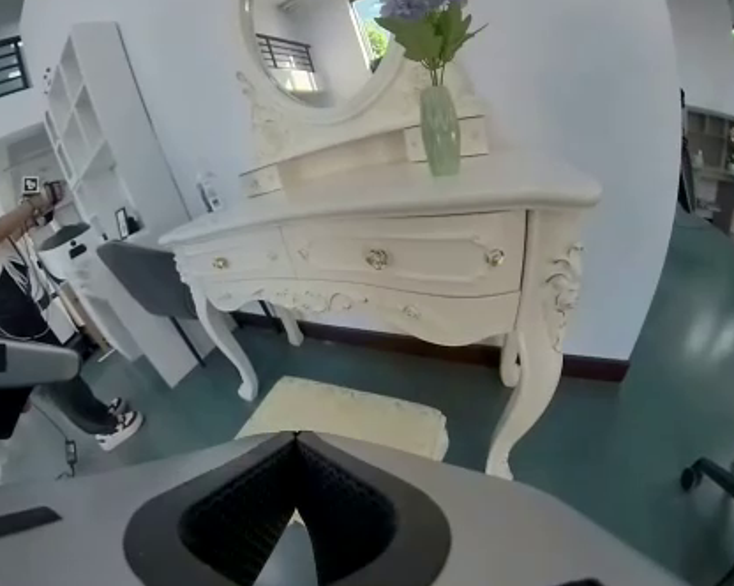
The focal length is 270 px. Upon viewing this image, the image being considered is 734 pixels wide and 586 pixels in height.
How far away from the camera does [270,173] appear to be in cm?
72.4

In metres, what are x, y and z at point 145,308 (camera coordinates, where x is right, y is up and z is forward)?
(-0.974, -0.064, 0.923)

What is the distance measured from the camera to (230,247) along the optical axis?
21.29 inches

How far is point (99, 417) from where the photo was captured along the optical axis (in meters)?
0.804

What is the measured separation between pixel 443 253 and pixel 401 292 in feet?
0.319

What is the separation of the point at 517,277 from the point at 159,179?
148.2 centimetres

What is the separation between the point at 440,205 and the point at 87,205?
7.020ft

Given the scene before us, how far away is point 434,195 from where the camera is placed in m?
0.327

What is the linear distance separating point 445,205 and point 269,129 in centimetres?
72.3

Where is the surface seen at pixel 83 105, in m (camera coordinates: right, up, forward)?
(-1.355, 1.009, 0.695)

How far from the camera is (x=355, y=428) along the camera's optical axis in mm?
443

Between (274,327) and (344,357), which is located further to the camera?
(274,327)

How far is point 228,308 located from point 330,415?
16.46 inches

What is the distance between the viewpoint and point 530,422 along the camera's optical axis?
467 mm

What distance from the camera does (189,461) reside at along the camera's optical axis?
6.8cm

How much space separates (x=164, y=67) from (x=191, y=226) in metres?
0.854

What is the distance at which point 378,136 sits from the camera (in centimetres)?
63.3

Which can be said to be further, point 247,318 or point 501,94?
point 247,318

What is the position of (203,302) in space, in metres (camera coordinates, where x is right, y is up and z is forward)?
(-0.516, -0.030, 0.743)

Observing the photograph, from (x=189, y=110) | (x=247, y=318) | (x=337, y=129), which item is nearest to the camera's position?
(x=337, y=129)

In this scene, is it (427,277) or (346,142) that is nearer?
(427,277)

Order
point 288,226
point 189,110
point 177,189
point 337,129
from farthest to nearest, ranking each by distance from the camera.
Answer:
point 177,189 > point 189,110 > point 337,129 > point 288,226

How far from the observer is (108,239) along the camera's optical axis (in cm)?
124.7
